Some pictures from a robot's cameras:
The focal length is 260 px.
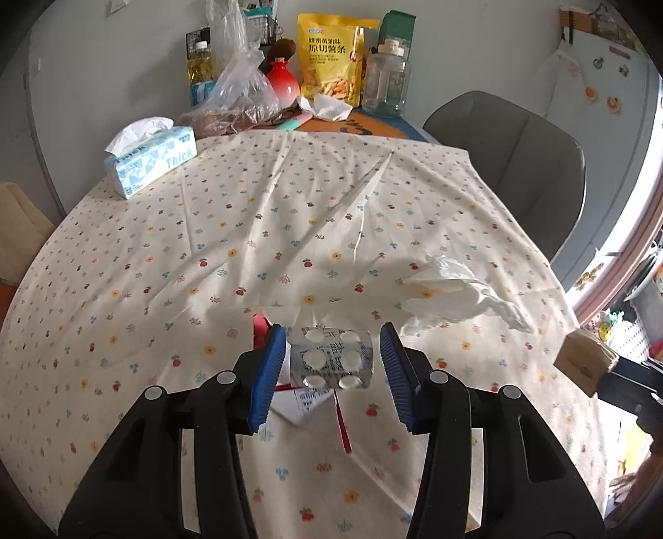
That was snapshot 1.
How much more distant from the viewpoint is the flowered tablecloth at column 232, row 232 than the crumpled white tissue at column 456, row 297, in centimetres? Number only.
7.5
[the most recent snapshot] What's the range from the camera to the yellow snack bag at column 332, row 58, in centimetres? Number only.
48.2
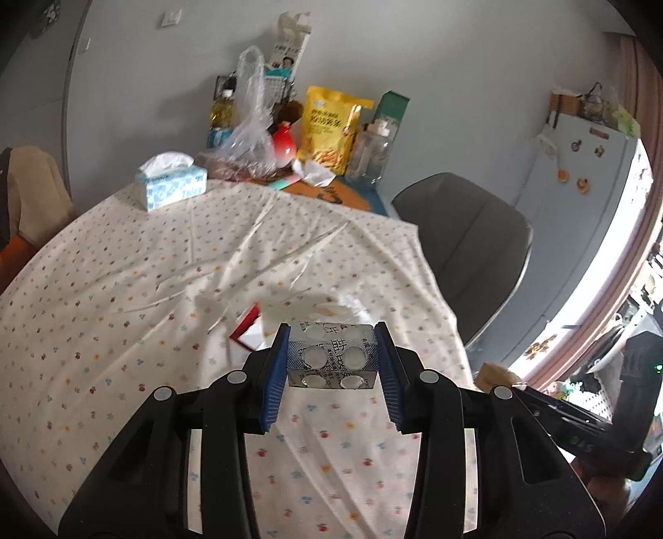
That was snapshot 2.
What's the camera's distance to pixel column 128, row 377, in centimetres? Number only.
16.1
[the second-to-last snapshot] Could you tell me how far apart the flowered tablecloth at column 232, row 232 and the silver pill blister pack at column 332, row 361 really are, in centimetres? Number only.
16.2
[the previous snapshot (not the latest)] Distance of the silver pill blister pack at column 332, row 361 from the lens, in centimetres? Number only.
10.7
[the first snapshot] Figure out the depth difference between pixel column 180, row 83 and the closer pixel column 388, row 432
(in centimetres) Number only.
50.8
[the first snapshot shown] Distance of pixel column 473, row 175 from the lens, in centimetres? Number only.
36.9
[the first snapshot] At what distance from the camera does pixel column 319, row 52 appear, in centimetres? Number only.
46.3
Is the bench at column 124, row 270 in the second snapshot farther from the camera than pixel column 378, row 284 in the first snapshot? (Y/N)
Y
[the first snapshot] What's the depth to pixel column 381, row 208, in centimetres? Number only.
26.0
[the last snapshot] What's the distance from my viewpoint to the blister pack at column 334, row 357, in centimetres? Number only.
10.7
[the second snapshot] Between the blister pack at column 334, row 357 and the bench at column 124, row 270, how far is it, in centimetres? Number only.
31.4
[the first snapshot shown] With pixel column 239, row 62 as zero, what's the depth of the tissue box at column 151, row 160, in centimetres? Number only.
-10.6
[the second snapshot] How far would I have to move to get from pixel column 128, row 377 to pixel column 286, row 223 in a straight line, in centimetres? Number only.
36.4
